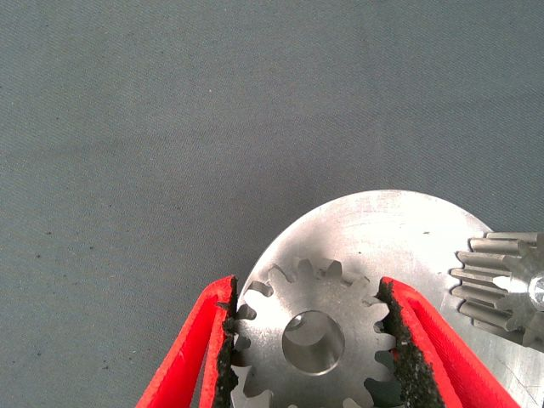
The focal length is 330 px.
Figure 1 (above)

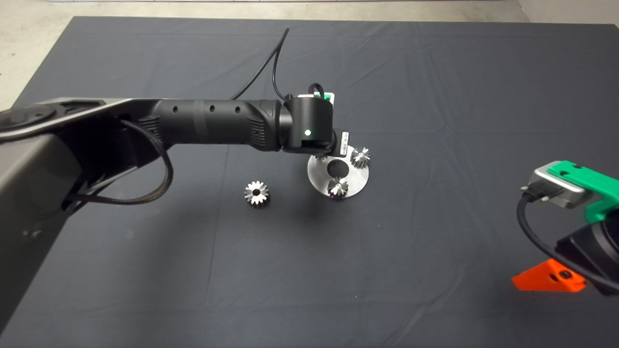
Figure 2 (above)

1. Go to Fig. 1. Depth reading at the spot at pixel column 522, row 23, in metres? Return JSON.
{"answer_m": 0.168}
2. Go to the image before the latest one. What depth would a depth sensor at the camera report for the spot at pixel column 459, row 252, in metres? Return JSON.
{"answer_m": 0.144}
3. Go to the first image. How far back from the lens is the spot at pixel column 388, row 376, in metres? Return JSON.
{"answer_m": 0.078}
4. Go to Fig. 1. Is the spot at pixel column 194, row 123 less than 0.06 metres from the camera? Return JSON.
{"answer": false}
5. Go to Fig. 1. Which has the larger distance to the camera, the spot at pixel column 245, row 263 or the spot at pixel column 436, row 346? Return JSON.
{"answer": "spot at pixel column 245, row 263"}
